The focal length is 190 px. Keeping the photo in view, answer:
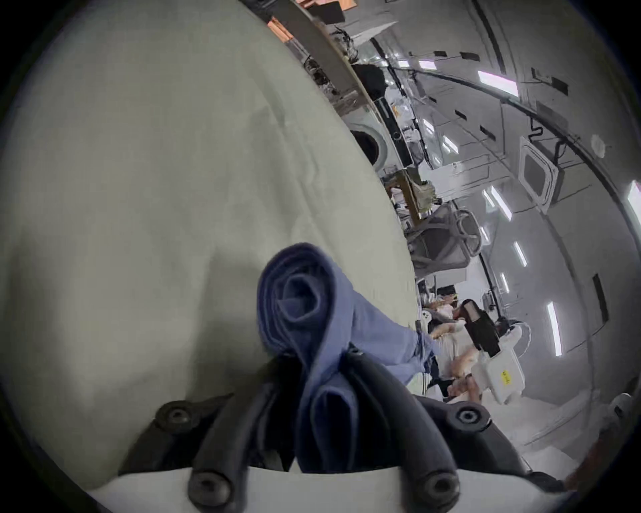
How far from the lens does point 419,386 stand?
51.7cm

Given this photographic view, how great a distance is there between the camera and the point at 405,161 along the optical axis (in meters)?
1.245

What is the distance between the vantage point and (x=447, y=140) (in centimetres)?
570.9

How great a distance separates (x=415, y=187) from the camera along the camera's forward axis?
1.442 meters

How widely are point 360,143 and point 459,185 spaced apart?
6467mm

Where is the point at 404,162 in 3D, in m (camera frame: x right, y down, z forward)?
(0.637, -0.722, 1.252)

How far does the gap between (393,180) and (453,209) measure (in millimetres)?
534

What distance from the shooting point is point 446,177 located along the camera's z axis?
17.285 ft

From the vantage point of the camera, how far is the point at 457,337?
1.206m

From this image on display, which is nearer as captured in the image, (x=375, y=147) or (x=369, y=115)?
(x=369, y=115)

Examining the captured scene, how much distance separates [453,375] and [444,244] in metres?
1.027

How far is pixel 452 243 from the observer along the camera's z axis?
44.34 inches

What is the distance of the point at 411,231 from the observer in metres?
1.432

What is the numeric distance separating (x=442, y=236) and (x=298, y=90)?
129.7cm

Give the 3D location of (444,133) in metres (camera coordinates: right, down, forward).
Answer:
(5.268, -5.271, 5.811)

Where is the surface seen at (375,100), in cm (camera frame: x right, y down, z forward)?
(33.9, -97.9, 89.2)

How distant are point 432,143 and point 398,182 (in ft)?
24.923

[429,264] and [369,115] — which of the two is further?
[429,264]

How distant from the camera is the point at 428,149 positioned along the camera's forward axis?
636.4cm

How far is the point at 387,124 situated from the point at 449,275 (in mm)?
4825
